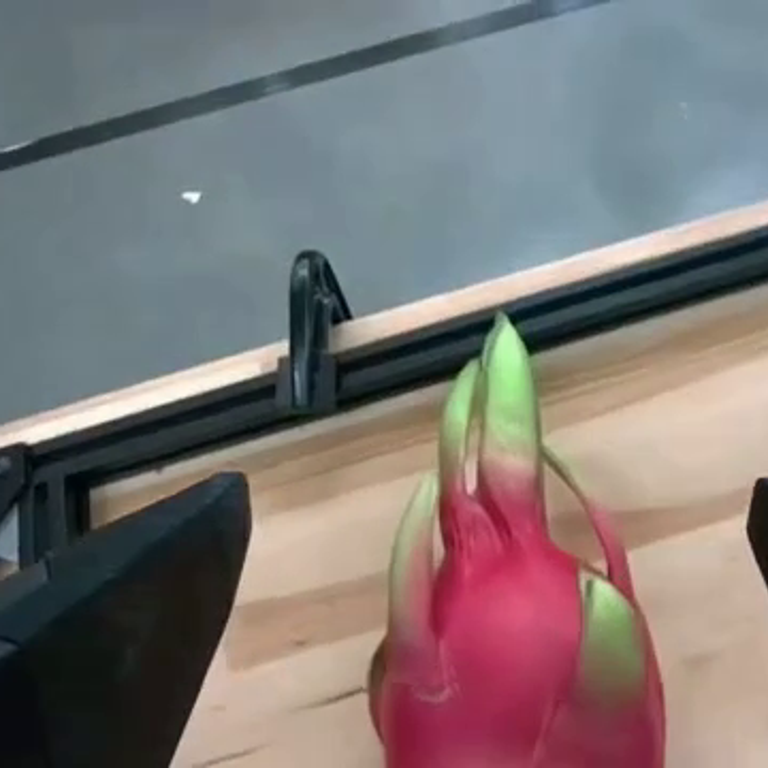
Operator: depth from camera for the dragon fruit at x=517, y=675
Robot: The dragon fruit at x=517, y=675 sits about 0.202 m away.
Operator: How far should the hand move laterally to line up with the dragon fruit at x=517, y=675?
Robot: Something like 0.009 m right.
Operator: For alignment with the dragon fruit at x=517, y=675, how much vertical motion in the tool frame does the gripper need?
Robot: 0.093 m down in the tool frame.
